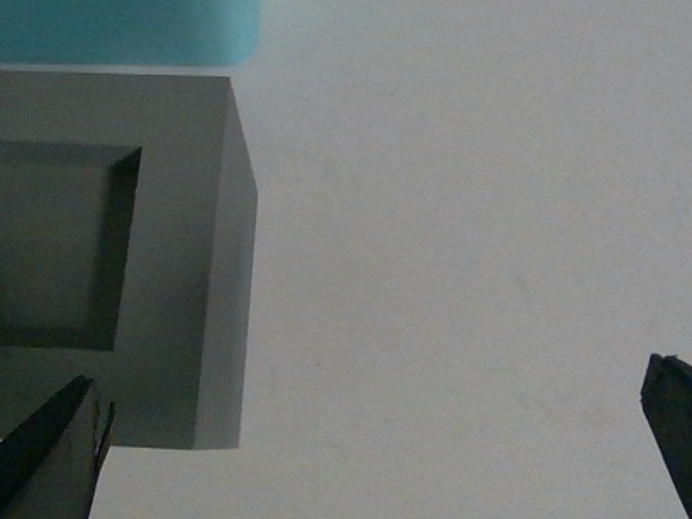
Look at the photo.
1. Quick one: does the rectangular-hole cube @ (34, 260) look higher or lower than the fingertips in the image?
In the image, the rectangular-hole cube @ (34, 260) appears higher than the fingertips.
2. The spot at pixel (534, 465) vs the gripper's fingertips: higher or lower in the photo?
The spot at pixel (534, 465) is lower in the photo.
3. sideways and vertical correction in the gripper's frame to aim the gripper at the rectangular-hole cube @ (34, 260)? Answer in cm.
It's 7.3 cm to the left and 2.1 cm down.
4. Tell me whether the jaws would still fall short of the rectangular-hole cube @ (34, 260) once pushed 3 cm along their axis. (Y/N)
Y.
